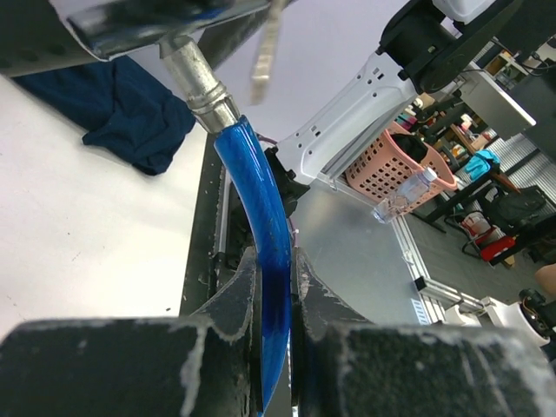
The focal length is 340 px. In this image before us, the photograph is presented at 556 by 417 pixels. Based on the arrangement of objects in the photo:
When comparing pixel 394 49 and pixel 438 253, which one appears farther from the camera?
pixel 438 253

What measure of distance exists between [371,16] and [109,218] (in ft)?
1.93

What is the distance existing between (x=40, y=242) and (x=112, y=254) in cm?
7.5

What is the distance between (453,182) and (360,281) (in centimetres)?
45.9

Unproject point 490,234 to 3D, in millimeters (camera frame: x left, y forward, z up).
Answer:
(-2378, 3860, -312)

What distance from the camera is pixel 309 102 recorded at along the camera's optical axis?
0.78 m

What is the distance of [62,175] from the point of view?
1.453 ft

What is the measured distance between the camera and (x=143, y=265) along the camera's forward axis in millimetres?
431

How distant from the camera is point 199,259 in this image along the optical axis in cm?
50.5

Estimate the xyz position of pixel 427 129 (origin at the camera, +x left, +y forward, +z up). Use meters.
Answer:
(-0.593, 1.385, 0.320)

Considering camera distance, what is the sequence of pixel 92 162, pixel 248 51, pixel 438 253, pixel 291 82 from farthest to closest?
pixel 438 253 → pixel 291 82 → pixel 248 51 → pixel 92 162

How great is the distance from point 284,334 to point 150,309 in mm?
328

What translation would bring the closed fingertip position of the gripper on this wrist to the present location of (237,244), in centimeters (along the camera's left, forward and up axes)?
(7.0, 38.7, -3.9)

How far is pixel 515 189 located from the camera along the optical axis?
342.3 cm

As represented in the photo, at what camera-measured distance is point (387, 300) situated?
0.70 m

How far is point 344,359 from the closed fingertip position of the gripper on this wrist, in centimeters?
11.3

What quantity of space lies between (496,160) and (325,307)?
3.55m

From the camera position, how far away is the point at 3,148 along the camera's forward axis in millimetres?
418

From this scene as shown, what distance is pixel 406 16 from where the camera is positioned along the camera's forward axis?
15.74 inches

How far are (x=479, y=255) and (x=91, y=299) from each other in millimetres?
4296

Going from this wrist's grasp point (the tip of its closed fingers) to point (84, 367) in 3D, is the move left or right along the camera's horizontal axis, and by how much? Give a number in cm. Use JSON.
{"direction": "left", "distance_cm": 1.6}

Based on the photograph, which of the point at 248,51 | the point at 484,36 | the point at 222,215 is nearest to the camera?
the point at 484,36

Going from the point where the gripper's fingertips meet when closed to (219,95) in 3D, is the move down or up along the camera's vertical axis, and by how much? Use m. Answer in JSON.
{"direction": "up", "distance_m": 0.051}

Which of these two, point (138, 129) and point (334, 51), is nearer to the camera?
point (138, 129)

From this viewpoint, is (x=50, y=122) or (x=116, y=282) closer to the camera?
(x=116, y=282)

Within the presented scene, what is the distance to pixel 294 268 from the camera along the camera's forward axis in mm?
112

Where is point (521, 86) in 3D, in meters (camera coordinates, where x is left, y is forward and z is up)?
(-2.659, 3.738, 1.356)
